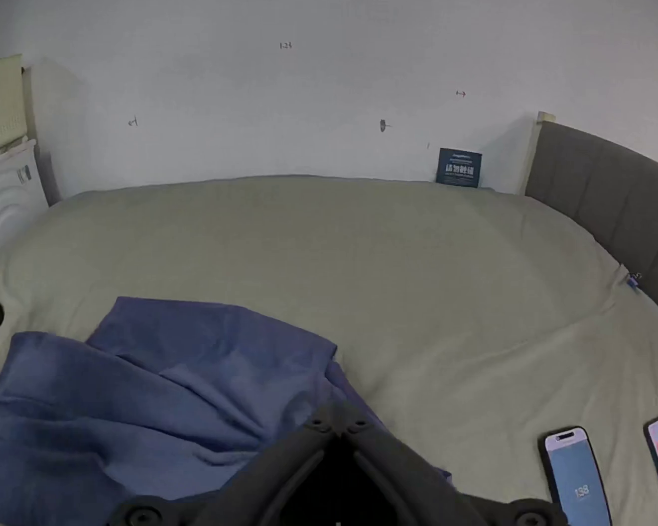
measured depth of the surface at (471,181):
100.2 cm
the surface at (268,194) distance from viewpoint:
80.2 cm
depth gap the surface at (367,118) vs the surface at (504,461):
71.1 cm
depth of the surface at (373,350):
32.6 cm
